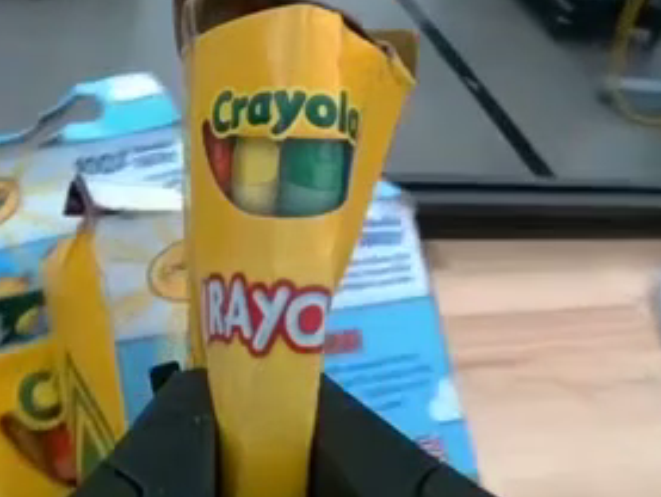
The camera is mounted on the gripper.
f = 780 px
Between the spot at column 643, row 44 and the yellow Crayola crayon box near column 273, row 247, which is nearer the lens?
yellow Crayola crayon box near column 273, row 247

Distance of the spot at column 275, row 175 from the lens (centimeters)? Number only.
8.3

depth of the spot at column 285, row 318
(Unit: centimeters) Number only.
8.3

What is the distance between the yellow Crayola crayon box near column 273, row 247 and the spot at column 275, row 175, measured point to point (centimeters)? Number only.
0.8

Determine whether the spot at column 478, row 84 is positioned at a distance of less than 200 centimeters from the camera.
no

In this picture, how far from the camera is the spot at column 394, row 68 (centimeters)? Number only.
9.5

